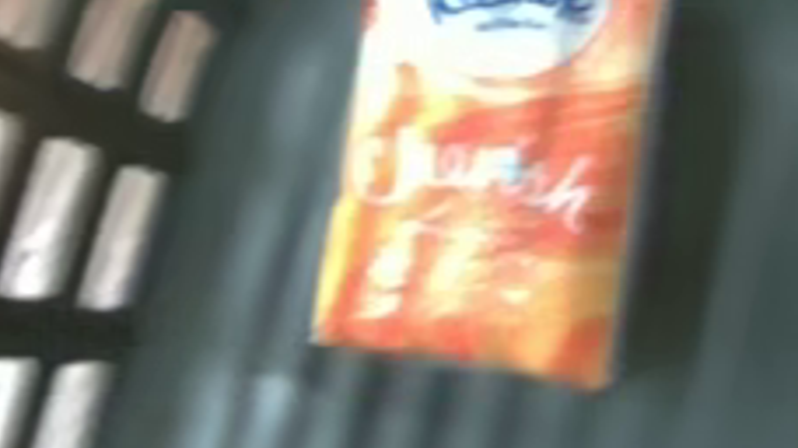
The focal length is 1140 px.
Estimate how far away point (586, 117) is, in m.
0.200
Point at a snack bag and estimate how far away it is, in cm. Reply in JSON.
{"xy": [512, 40], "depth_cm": 20.3}
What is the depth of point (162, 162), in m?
0.209
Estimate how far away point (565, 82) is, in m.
0.201
